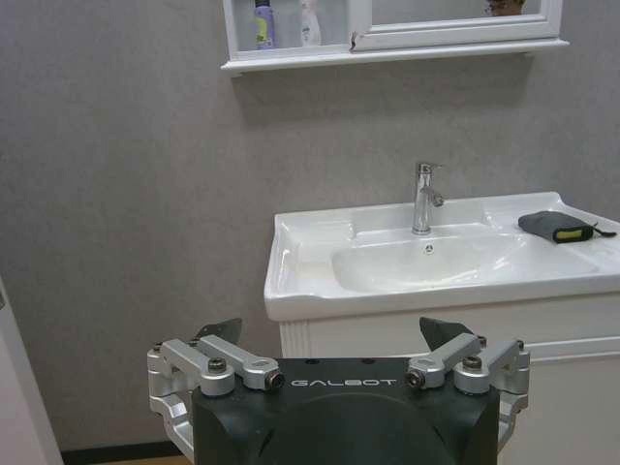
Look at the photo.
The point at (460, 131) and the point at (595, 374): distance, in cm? 64.4 cm
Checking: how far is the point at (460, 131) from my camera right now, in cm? 102.3 cm
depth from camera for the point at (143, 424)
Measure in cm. 128.6 cm
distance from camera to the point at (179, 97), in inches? 38.3 in
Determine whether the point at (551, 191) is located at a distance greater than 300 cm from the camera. No
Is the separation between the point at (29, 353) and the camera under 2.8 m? Yes
